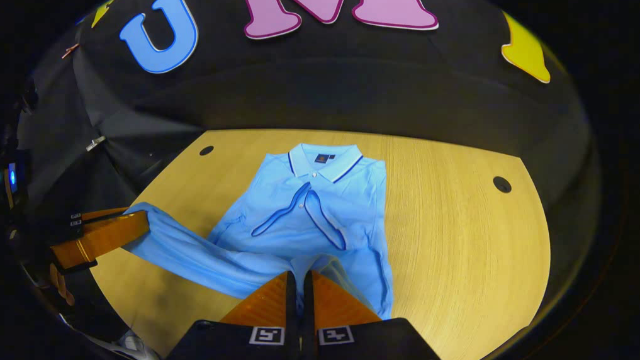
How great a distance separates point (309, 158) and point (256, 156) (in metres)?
0.155

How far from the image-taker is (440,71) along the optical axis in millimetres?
290

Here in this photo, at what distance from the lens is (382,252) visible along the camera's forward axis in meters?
0.273

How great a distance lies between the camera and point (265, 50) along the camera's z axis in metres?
0.331

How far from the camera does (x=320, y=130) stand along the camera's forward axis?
1.895 ft

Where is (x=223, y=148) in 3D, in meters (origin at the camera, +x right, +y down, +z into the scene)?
(-0.307, -0.118, 0.589)

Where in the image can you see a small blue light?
(12, 176)

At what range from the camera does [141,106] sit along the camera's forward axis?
522 mm

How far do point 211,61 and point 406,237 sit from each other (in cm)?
59.4

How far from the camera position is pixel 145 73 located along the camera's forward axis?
14.44 inches

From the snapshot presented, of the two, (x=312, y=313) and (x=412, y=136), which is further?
(x=412, y=136)

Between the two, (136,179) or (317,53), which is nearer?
(317,53)

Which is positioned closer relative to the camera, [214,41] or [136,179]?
[214,41]

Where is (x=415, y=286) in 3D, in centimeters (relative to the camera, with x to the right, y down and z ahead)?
(14.3, 17.1, 23.2)

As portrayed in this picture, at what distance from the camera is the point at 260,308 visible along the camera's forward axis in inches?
3.25

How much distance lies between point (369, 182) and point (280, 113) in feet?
1.067

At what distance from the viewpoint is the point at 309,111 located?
0.500m

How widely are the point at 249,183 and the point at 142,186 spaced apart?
76.0cm
